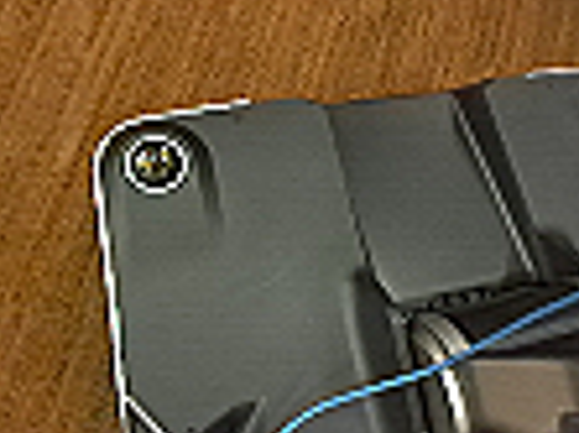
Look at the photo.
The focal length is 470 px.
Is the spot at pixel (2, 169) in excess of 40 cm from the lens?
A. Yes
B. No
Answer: A
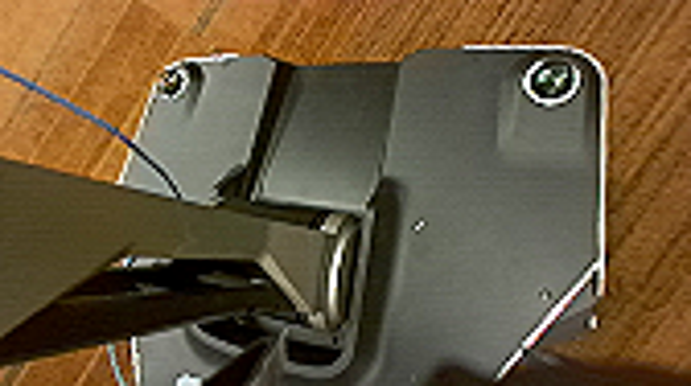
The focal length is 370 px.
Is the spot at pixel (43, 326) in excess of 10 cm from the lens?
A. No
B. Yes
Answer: B
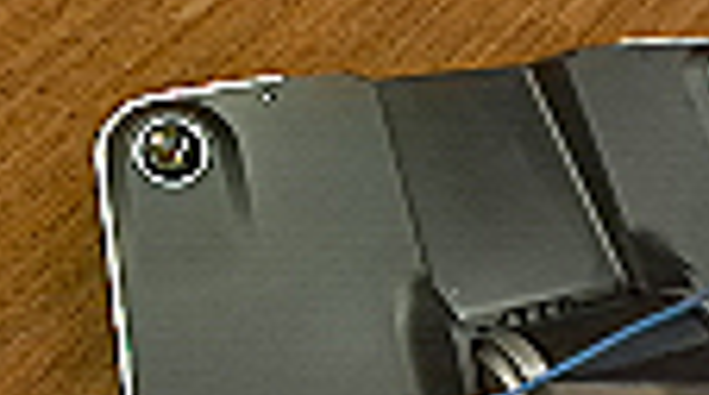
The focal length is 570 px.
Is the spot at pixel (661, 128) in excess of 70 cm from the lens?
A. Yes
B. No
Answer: B
